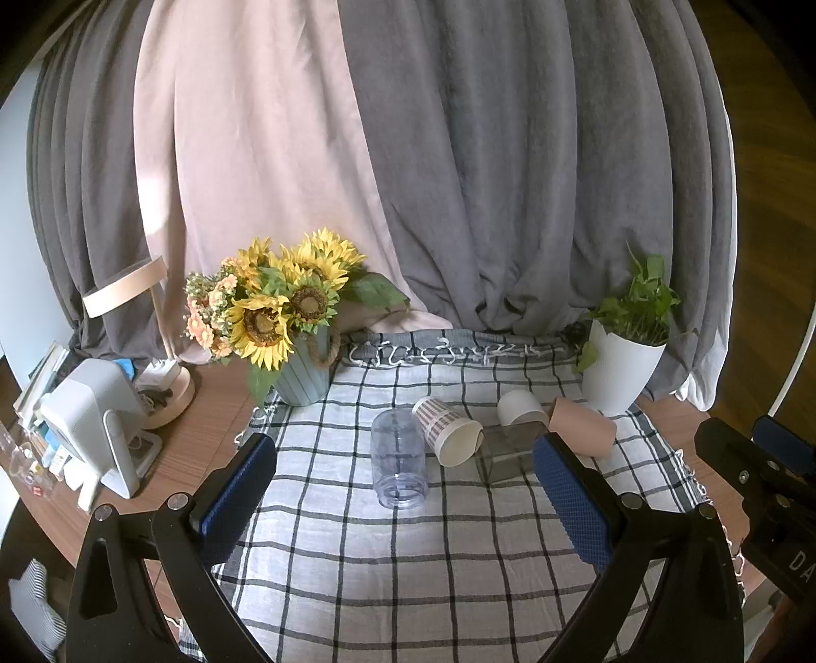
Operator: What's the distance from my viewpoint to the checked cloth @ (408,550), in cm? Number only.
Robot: 30.1
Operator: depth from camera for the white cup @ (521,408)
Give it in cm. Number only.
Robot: 40.4
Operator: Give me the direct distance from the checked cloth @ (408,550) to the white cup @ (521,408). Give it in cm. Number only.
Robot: 23.7
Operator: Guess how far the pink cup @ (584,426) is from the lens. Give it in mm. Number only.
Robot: 372
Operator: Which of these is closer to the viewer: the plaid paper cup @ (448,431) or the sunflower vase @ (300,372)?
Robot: plaid paper cup
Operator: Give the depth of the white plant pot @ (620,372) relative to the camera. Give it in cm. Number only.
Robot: 40.4
